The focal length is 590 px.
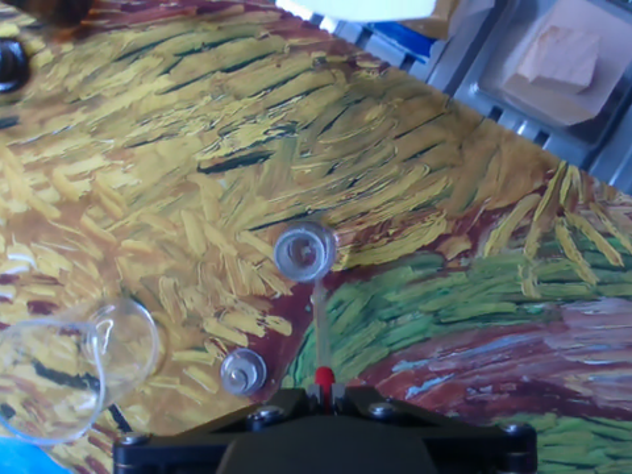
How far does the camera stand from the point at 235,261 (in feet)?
1.60

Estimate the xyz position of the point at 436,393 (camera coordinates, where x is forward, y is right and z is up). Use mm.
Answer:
(475, 97, -125)

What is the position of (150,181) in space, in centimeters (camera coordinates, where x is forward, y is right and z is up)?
(49.1, -13.5, 4.6)

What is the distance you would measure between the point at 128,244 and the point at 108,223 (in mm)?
24

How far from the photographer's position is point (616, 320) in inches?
17.89

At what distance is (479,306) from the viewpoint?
467 millimetres

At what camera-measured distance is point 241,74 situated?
0.48 meters

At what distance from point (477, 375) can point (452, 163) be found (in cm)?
16.9

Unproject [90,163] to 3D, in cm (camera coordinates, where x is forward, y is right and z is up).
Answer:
(49.6, -18.5, 6.0)

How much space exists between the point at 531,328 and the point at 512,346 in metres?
0.02

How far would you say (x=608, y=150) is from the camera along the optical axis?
44.8cm

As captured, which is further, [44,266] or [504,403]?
[44,266]

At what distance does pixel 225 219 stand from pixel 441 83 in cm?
20.2

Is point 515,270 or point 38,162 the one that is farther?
point 38,162

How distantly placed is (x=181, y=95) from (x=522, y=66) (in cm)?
26.3

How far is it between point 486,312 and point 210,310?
0.22 metres

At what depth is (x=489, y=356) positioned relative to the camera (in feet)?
1.54

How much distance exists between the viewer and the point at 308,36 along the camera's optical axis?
1.535ft

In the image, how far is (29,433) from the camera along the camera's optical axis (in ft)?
1.70

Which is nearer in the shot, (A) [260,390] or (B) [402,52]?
(B) [402,52]

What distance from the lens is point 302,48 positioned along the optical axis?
469 millimetres
